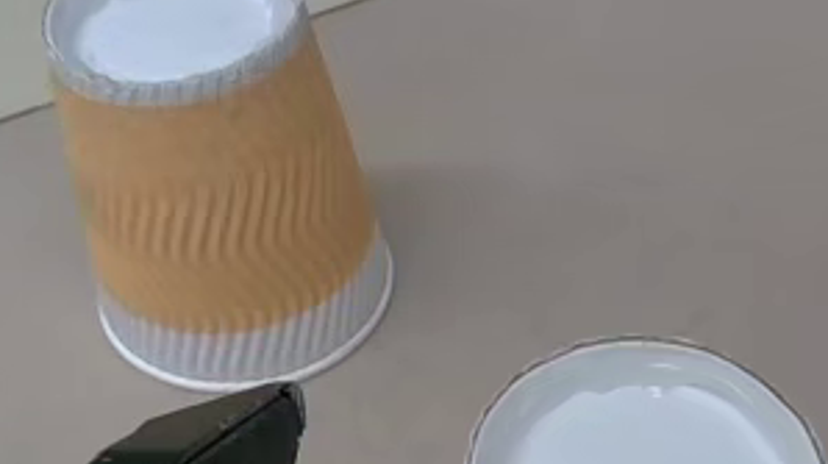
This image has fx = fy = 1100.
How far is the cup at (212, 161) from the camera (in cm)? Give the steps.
Physical size ≈ 6.0 cm
Edges: (76, 190), (348, 134)
Size in the image = √((348 - 76)² + (190 - 134)²) = 278 px
Depth = focal length · physical size / size in the image = 1100 · 6.0 / 278 = 23.7 cm
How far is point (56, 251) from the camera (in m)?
0.296
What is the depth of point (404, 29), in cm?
36.3
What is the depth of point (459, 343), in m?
0.277
